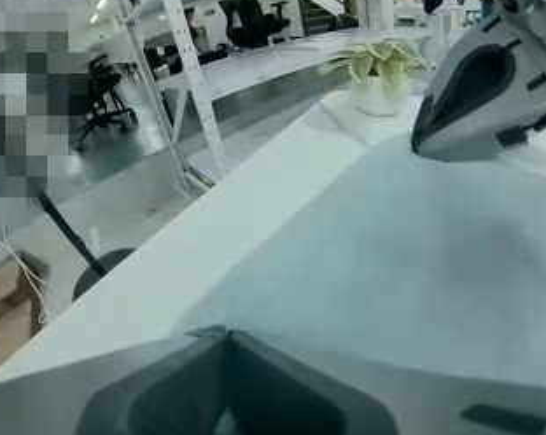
> Range to point (20, 283) (cm)? Roughly is fine.
91cm
> Under 210cm from the camera, point (223, 82)?
yep
> Please determine how far apart point (200, 105) and point (69, 268) are. [cm] Roughly is fine.
117cm
> What's the distance from my viewpoint to point (249, 220) (cm)? Roughly is fine.
18cm
> What's the depth to point (69, 268) (cm)? Roughly is fine.
119cm
> Is it the case that point (368, 231) lies farther from the camera than point (277, 67)?
nope
